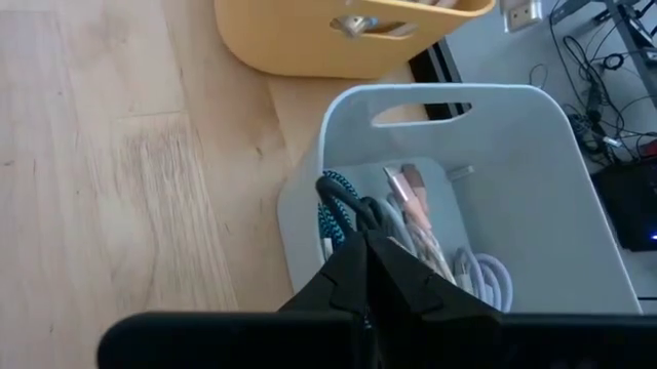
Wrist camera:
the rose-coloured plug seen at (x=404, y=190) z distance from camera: 17 centimetres
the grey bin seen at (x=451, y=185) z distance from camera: 22 centimetres
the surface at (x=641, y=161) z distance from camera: 169 centimetres
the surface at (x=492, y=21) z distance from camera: 185 centimetres
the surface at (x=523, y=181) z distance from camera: 18 centimetres
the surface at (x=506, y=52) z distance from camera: 183 centimetres
